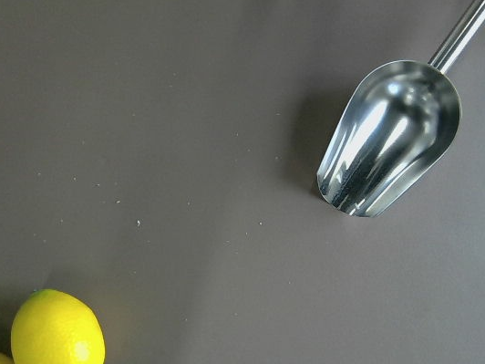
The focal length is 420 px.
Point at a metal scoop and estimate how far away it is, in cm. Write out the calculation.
Position in the image: (397, 125)
Endpoints: (372, 71), (460, 115)
Size in the image = √((460 - 372)² + (115 - 71)²) = 98 px
Real size ≈ 8.6 cm
Depth = focal length · real size / size in the image = 420 · 8.6 / 98 = 36.9 cm
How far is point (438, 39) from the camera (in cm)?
41.6
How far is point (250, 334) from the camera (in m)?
0.392
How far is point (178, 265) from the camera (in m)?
0.392
